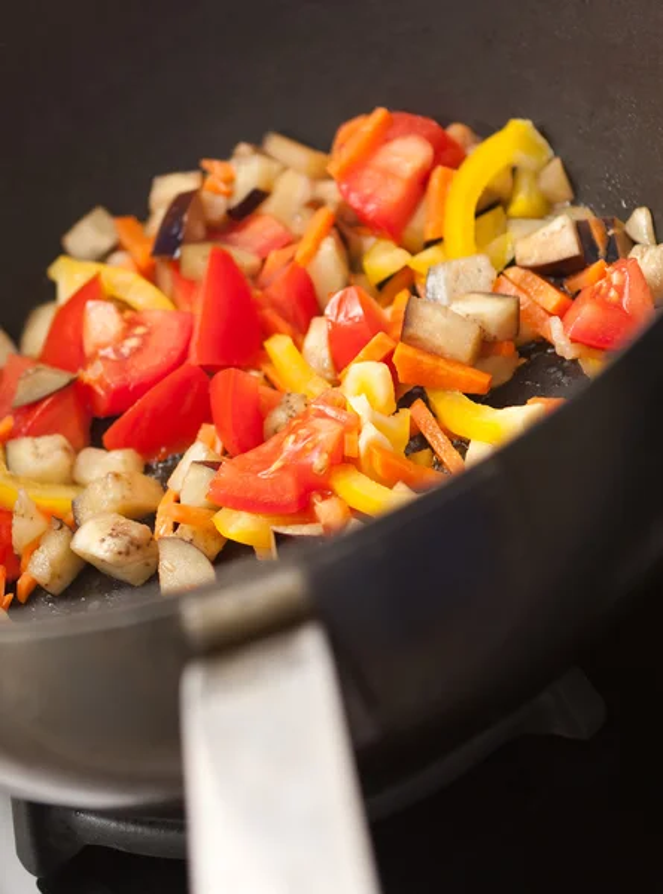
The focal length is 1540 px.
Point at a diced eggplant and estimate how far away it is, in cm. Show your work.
Location: (118, 496)
Edge pixels: (72, 504), (163, 489)
Size in the image = √((163 − 72)² + (504 − 489)²) = 92 px
Physical size ≈ 2.7 cm
Depth = focal length × physical size / size in the image = 1540 × 2.7 / 92 = 45.2 cm
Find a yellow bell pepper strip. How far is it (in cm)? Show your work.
Location: (480, 176)
Edge pixels: (444, 246), (531, 122)
Size in the image = √((531 − 444)² + (246 − 122)²) = 151 px
Physical size ≈ 4.7 cm
Depth = focal length × physical size / size in the image = 1540 × 4.7 / 151 = 47.9 cm
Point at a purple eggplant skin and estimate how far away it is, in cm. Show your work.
Location: (181, 225)
Edge pixels: (161, 257), (198, 194)
Size in the image = √((198 − 161)² + (257 − 194)²) = 73 px
Physical size ≈ 2.4 cm
Depth = focal length × physical size / size in the image = 1540 × 2.4 / 73 = 50.6 cm
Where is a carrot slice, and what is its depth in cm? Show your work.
Location: (438, 371)
Edge pixels: (394, 358), (489, 386)
Size in the image = √((489 − 394)² + (386 − 358)²) = 99 px
Physical size ≈ 2.9 cm
Depth = focal length × physical size / size in the image = 1540 × 2.9 / 99 = 45.1 cm
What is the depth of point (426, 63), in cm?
49.8
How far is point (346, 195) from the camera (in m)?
0.504
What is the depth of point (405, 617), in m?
0.313
